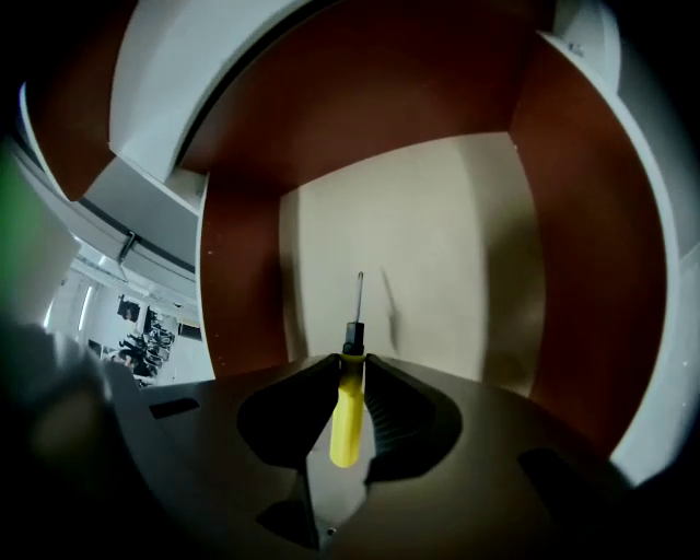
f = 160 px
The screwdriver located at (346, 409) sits 10.3 centimeters from the camera.
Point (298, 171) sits 16.0 centimeters from the camera.
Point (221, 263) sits 14.6 centimeters from the camera.
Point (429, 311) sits 12.8 centimeters from the camera.
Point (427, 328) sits 12.8 centimeters from the camera.
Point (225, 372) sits 13.5 centimeters from the camera.
